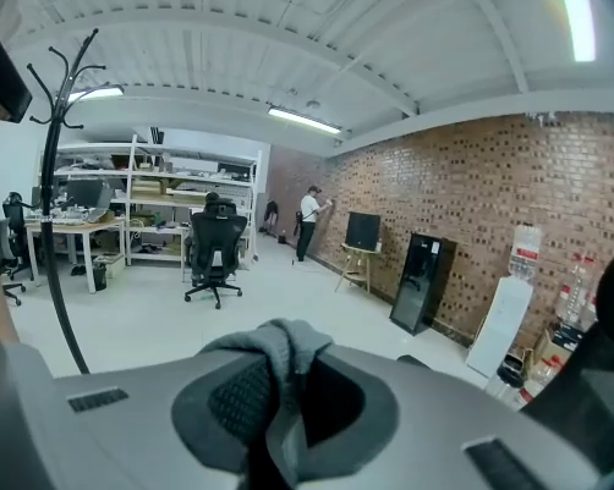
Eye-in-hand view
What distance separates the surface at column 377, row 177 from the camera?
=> 2.863 metres
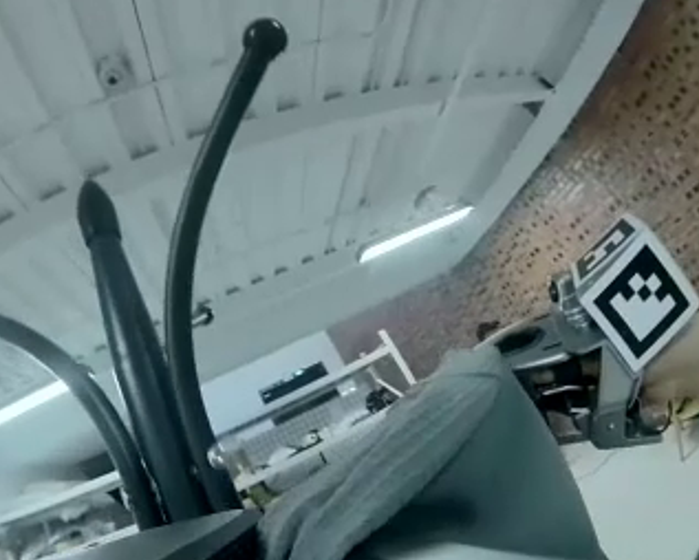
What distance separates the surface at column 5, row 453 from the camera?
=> 1.958 metres
